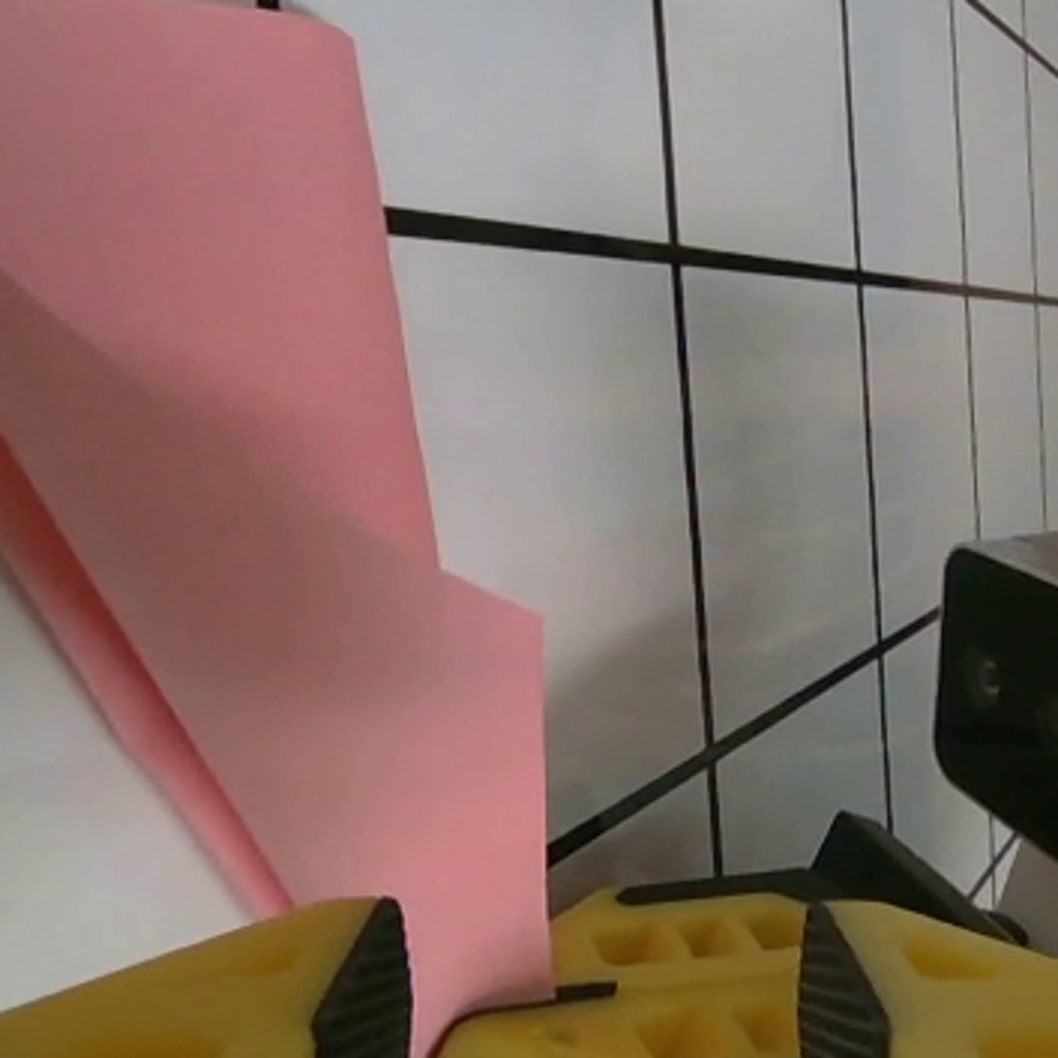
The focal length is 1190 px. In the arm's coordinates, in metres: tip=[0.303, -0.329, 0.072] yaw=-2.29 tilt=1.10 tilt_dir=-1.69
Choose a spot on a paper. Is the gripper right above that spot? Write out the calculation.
Paper: at (148, 397)
Spot straight below the gripper: (109, 860)
Offset right in the picture ≈ 0.002 m
Offset up in the picture ≈ 0.049 m
Picture right, in the arm's axes = (cos(yaw), sin(yaw)) = (cos(-2.29), sin(-2.29)) = (-0.659, -0.752)
Picture up, in the arm's axes = (-sin(yaw), cos(yaw)) = (0.752, -0.659)
Move = offset right × picture right + offset up × picture up = 0.002 × (-0.659, -0.752) + 0.049 × (0.752, -0.659) = (0.036, -0.034) m
Goal = tip + move = (0.303, -0.329) + (0.036, -0.034) = (0.339, -0.363) m
Distance to move = √(0.036² + (-0.034)²) = 0.050 m
Lined up (within 0.02 m)? 0.050 ≥ 0.02, so no
